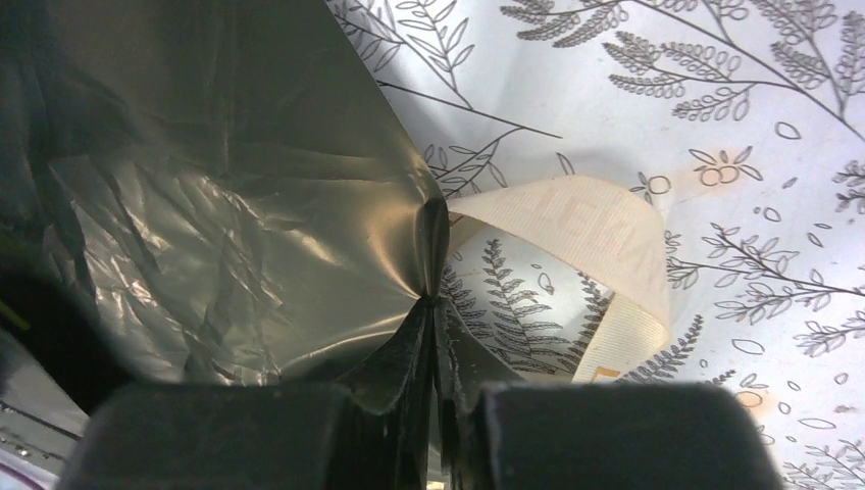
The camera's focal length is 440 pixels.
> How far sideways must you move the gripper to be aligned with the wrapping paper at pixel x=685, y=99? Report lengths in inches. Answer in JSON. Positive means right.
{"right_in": 2.5}
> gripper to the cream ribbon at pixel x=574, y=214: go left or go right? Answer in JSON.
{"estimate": "right"}
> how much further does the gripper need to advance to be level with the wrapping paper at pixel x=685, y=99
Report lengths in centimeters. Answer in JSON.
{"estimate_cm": 1.7}
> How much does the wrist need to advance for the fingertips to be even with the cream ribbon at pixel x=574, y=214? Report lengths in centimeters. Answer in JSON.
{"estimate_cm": 1.1}
